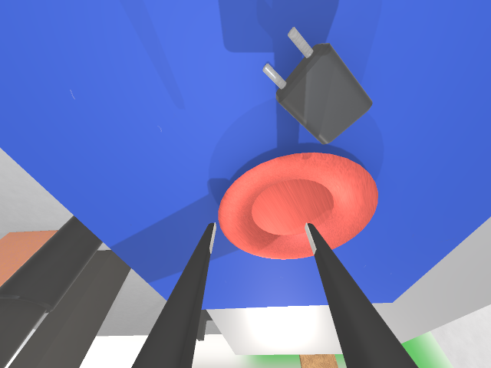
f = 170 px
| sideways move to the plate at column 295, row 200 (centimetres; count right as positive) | 4 |
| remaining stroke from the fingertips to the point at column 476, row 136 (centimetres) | 4 |
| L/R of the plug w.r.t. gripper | right |
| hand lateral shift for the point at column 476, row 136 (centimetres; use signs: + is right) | 16 |
